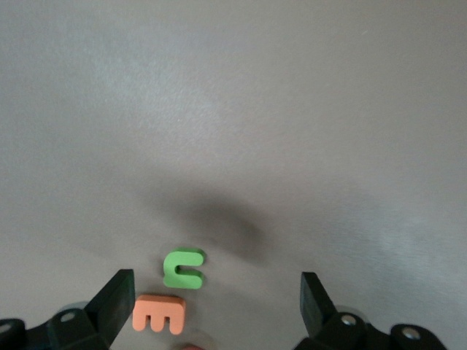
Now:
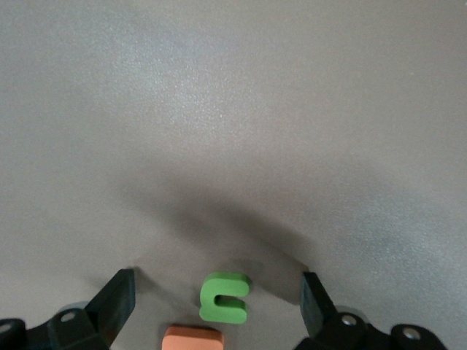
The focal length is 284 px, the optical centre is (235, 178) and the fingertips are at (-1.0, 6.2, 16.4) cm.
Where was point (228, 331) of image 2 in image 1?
[188, 295]
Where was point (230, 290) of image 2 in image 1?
[188, 261]
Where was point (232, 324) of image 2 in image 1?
[190, 289]
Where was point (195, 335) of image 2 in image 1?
[161, 300]
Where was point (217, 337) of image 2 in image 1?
[178, 301]
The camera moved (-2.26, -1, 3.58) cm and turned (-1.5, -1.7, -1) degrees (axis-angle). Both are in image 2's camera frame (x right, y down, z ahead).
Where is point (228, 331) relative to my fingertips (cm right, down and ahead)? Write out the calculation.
Match in image 1: (188, 295)
Lens distortion: small
Without the rotation = (188, 295) rotated by (1.5, 1.7, 1) degrees = (195, 285)
Parallax in y = 285 − 331 = -46 px
Pixels from centre = 285 − 178 = 107 px
Depth = (focal length × move down − pixels from centre × move ahead) ÷ parallax = (284 × (-1) − 107 × 3.58) ÷ (-46) = (-284 − 383.06) ÷ (-46) = -667.06 ÷ (-46) = 14.5 cm
Right of the camera = (x − centre x) × depth ÷ focal length = (228 − 235) × 14.5 ÷ 284 = -0.4 cm
Down from the camera = (y − centre y) × depth ÷ focal length = (331 − 178) × 14.5 ÷ 284 = 7.8 cm
Offset = (right, down, depth) − fingertips = (-0.4, 7.8, 14.5) − (-1.0, 6.2, 16.4) = (0.6, 1.6, -1.9) cm
Between the fingers? maybe
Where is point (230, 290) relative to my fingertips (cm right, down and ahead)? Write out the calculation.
Match in image 1: (188, 261)
Lens distortion: small
Without the rotation = (188, 261) rotated by (1.5, 1.7, 1) degrees = (196, 252)
Parallax in y = 252 − 290 = -38 px
Pixels from centre = 252 − 178 = 74 px
Depth = (focal length × move down − pixels from centre × move ahead) ÷ parallax = (284 × (-1) − 74 × 3.58) ÷ (-38) = (-284 − 264.92) ÷ (-38) = -548.92 ÷ (-38) = 14.4 cm
Right of the camera = (x − centre x) × depth ÷ focal length = (230 − 235) × 14.4 ÷ 284 = -0.3 cm
Down from the camera = (y − centre y) × depth ÷ focal length = (290 − 178) × 14.4 ÷ 284 = 5.7 cm
Offset = (right, down, depth) − fingertips = (-0.3, 5.7, 14.4) − (-1.0, 6.2, 16.4) = (0.7, -0.5, -2.0) cm
Between the fingers? yes
